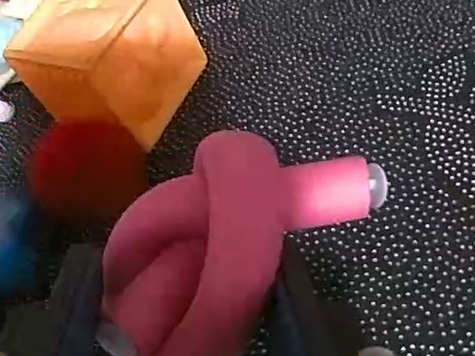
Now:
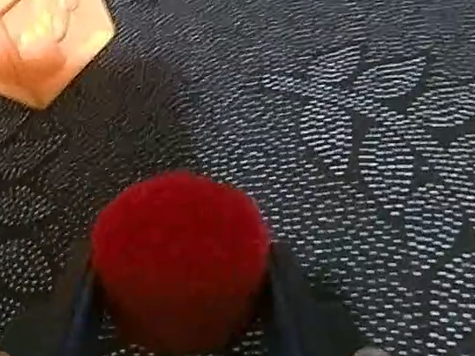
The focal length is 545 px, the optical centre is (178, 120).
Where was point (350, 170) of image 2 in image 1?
out of view
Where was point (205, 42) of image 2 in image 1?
[306, 64]
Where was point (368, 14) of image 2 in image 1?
[466, 18]
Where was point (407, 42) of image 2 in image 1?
out of view
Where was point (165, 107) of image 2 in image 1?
[280, 140]
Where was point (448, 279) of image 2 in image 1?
out of view
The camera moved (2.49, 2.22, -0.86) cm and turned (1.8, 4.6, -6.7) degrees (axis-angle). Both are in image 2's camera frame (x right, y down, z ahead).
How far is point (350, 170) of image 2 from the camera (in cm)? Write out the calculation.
Match in image 1: out of view, so can't triangulate
Depth by eye ≈ 16.7 cm
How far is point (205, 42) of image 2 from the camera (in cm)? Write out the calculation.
Match in image 1: (306, 64)
Lens distortion: small
With the camera's turn undone = (306, 64) rotated by (-1.8, -4.6, 6.7) degrees = (265, 94)
Disparity in x = 265 - 205 = 60 px
Pixels from centre = 265 - 178 = 87 px
Depth = (focal length · move right - pixels from centre · move ahead) / disparity = (545 · 2.49 - 87 · (-0.86)) / 60 = (1357.05 - (-74.82)) / 60 = 1431.87 / 60 = 23.9 cm
